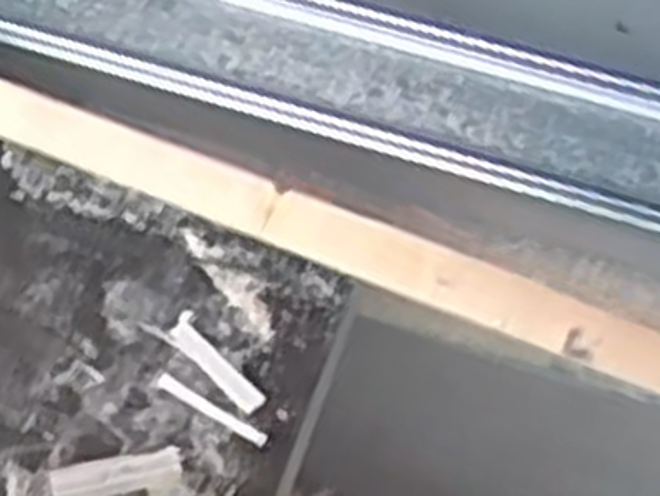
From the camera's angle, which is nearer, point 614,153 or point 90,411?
point 90,411

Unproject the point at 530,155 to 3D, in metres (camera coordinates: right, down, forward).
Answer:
(0.151, -0.070, 0.988)

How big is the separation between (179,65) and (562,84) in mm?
300

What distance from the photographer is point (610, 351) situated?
45.3cm

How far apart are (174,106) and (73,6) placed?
13.3 cm

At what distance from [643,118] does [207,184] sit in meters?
0.60

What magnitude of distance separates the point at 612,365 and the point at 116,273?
389mm

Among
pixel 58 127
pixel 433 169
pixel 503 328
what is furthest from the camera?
pixel 433 169

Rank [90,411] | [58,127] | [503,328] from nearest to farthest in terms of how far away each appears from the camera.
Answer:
[503,328], [58,127], [90,411]

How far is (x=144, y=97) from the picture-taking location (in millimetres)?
998

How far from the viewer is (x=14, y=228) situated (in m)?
0.78

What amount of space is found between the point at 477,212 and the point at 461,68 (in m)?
0.12

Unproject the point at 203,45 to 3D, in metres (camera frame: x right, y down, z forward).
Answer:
(-0.102, -0.163, 1.036)

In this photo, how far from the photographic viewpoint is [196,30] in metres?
1.04

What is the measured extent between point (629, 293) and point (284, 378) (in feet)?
1.32

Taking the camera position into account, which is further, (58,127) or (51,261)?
(51,261)

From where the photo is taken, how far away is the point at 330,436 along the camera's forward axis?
3.952 ft

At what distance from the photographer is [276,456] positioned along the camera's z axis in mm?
703

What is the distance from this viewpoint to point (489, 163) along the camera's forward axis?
96.9 centimetres

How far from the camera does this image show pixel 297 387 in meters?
0.74

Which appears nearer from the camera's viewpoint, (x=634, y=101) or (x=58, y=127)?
(x=58, y=127)

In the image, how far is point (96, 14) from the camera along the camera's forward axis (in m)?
1.04

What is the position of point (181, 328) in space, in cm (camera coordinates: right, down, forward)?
(-8.7, 4.7, 74.7)
